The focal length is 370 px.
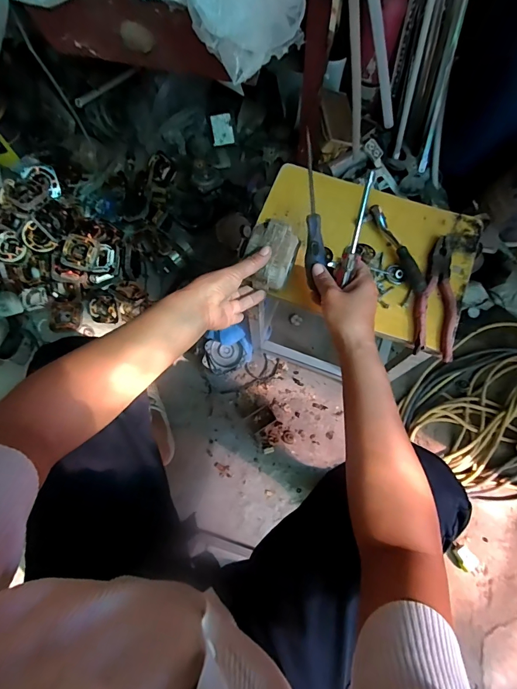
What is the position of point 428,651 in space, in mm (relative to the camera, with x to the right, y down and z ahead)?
(120, 217, 264)

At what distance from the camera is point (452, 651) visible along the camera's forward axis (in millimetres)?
275

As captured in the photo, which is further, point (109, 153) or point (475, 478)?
point (109, 153)

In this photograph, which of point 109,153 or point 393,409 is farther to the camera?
point 109,153

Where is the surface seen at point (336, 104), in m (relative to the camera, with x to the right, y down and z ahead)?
(0.196, -0.602, 0.938)

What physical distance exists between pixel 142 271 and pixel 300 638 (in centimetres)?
89.0

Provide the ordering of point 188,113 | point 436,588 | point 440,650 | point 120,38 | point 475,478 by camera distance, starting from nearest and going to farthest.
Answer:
point 440,650, point 436,588, point 120,38, point 475,478, point 188,113

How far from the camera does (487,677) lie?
749 mm

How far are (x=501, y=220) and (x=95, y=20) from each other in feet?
2.98

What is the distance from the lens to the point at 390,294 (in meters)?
0.55

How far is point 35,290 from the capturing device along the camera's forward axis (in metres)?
1.01

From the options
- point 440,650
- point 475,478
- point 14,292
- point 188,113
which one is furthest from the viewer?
point 188,113

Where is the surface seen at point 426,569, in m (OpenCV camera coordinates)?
(0.150, 0.201, 0.333)

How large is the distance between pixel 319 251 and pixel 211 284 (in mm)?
149

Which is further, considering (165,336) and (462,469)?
(462,469)

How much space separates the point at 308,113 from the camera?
2.887 ft

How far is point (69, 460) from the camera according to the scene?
1.487 feet

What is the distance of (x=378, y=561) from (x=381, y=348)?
1.848ft

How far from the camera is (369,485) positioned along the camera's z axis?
0.38m

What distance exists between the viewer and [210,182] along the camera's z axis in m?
1.04

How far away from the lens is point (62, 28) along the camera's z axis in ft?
1.73

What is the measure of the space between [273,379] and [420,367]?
368 mm

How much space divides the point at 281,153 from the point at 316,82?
30.4cm
